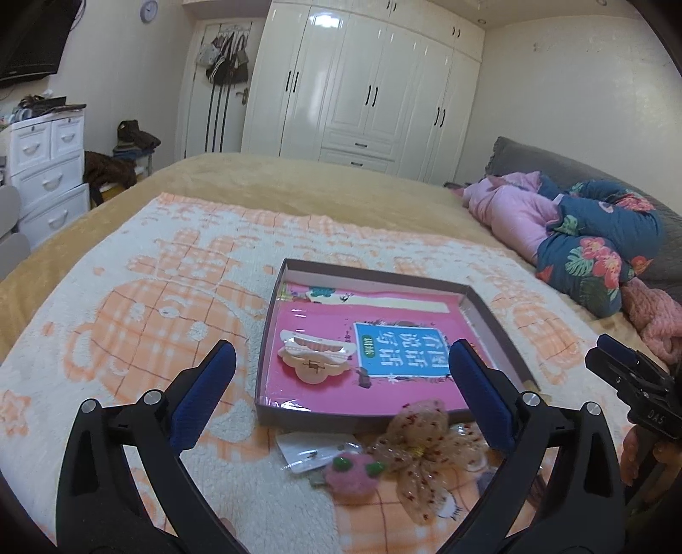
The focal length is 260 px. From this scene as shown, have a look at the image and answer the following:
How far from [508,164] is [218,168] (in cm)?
201.9

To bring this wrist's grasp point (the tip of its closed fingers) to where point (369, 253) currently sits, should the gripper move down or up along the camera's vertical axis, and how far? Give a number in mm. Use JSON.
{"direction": "up", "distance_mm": 69}

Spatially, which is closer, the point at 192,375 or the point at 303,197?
the point at 192,375

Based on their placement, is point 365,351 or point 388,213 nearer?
point 365,351

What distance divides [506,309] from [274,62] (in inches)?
105.31

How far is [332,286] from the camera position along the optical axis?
1.234 feet

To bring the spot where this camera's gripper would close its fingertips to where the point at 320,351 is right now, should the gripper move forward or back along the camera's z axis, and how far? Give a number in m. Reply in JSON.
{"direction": "forward", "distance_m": 0.105}

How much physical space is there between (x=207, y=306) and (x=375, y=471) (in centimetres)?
25.0

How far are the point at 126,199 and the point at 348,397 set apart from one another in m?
0.735

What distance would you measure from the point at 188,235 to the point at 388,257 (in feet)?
1.235

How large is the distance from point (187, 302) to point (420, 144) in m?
2.824

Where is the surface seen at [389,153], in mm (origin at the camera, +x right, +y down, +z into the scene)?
(513, -1231, 2511)

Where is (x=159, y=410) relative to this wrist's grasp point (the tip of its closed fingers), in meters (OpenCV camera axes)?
(-0.052, 0.005, -0.076)

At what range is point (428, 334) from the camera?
0.326 meters

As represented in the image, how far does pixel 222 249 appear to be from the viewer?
1.314ft

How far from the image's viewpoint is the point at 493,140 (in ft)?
6.718

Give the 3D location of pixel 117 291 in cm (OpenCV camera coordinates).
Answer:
(-29.1, 2.6, 25.1)

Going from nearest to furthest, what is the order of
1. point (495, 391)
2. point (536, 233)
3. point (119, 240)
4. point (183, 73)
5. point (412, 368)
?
point (495, 391), point (412, 368), point (119, 240), point (536, 233), point (183, 73)

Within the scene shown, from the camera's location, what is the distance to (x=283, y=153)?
236.0 cm

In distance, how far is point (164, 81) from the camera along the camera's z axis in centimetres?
169.1

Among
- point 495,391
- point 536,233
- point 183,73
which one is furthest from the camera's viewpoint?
point 183,73

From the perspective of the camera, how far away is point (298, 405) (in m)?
0.210

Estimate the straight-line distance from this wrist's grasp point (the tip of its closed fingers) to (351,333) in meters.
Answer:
0.177

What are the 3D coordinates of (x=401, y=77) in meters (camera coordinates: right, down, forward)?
(0.622, -1.973, 2.085)

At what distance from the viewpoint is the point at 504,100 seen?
1.796 metres

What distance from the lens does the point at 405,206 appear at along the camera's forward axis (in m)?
0.949

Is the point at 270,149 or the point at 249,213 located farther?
the point at 270,149
